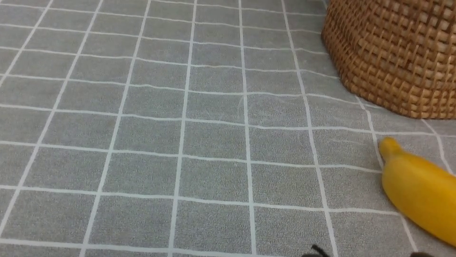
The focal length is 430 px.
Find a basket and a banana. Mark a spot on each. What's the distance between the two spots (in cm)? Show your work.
Basket: pixel (413, 49), depth ~ 30.8 cm
Banana: pixel (451, 208), depth ~ 23.9 cm
Gap in the image plane ~ 11.0 cm
Depth gap = 30.8 - 23.9 = 6.9 cm
Distance = sqrt(gap in the image plane**2 + depth gap**2) = sqrt(11.0**2 + 6.9**2) = 13.0 cm
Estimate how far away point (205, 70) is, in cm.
36.8
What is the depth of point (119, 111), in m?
0.32
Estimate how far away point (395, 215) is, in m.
0.27
